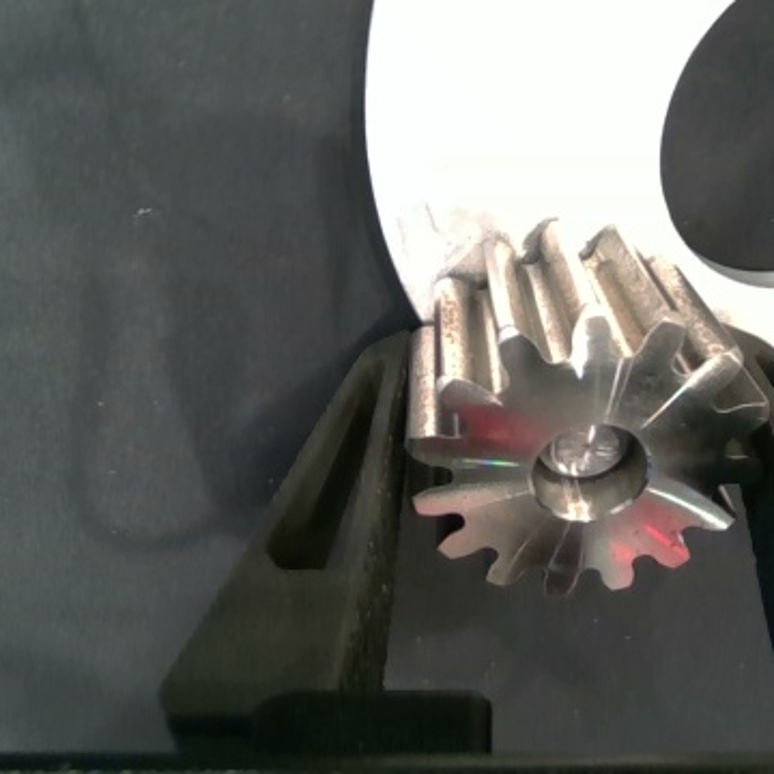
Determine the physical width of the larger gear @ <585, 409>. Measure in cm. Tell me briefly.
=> Best guess: 4.8 centimeters.
